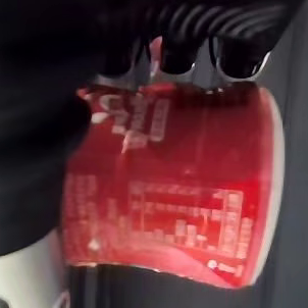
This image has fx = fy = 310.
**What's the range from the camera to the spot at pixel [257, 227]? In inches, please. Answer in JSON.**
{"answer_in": 3.6}

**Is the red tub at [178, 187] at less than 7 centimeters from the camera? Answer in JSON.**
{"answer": false}

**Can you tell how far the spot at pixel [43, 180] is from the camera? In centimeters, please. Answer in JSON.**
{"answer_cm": 6.1}

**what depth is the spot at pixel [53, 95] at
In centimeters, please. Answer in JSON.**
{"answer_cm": 5.3}

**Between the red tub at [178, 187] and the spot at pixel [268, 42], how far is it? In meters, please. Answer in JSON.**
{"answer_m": 0.049}

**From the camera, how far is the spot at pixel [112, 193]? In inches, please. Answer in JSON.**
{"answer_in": 3.7}

